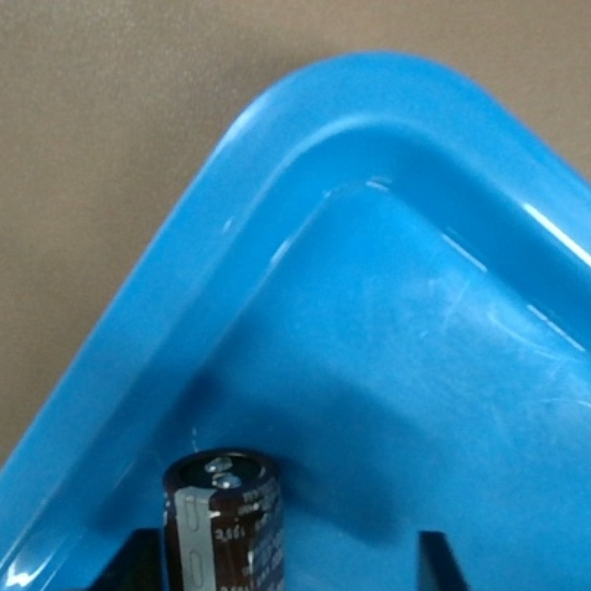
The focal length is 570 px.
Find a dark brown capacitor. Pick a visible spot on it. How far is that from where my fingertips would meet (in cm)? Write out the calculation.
Where the fingertips would meet: at (288, 573), depth ≈ 16.4 cm
Dark brown capacitor: at (228, 572), depth ≈ 12.8 cm
Ahead = object depth − fingertip depth = 12.8 − 16.4 = -3.6 cm
Right of the fingertips ≈ -1.1 cm
Down from the fingertips ≈ -1.4 cm
Distance = √(ahead² + right² + down²) = √((-3.6)² + (-1.1)² + (-1.4)²) = 4.0 cm
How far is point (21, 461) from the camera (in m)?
0.129
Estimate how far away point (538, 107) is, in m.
0.139
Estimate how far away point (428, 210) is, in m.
0.138
